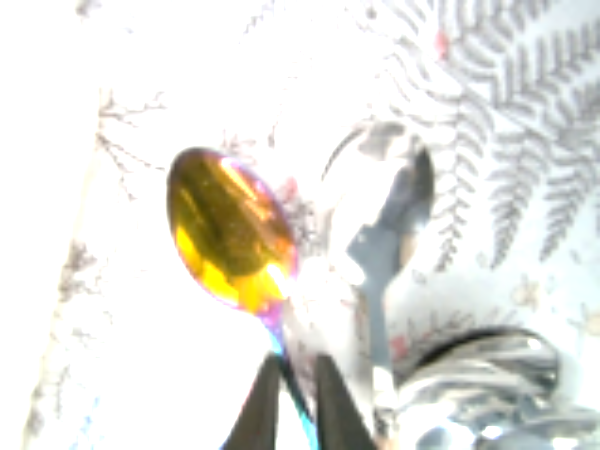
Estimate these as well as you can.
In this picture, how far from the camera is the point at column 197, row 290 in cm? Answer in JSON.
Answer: {"result_cm": 8.9}
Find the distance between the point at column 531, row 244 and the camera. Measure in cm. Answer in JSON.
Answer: {"result_cm": 9.0}
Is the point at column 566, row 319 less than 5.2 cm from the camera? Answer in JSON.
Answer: {"result": false}
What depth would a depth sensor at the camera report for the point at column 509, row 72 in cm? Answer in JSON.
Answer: {"result_cm": 7.7}
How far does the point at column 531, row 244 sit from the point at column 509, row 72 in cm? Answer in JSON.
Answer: {"result_cm": 5.4}
